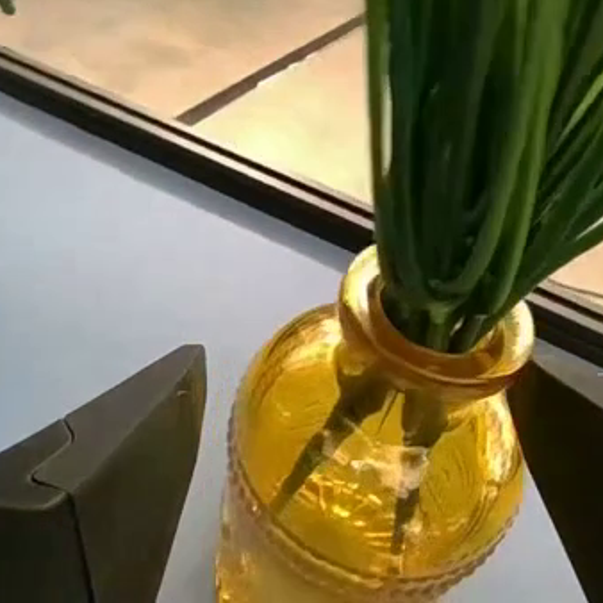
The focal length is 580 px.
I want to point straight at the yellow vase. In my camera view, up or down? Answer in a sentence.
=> To point right at the yellow vase, the image-frame shift for the gripper is down.
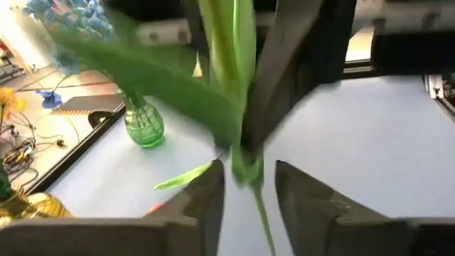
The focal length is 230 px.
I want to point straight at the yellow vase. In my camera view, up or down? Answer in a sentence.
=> To point right at the yellow vase, the image-frame shift for the gripper is down.
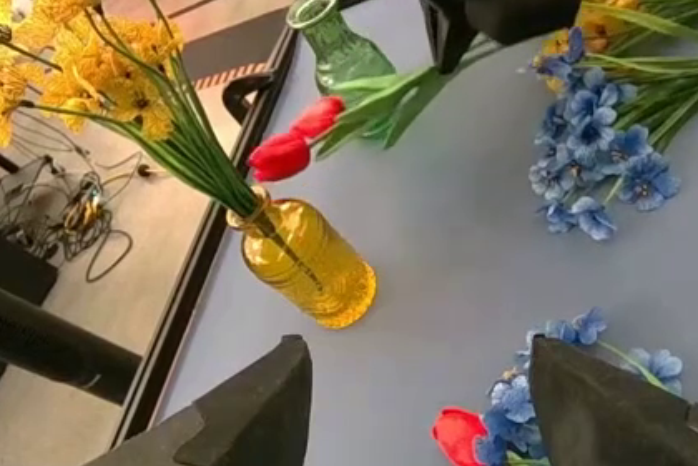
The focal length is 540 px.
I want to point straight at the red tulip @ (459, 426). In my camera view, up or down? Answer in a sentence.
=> To point right at the red tulip @ (459, 426), the image-frame shift for the gripper is down.
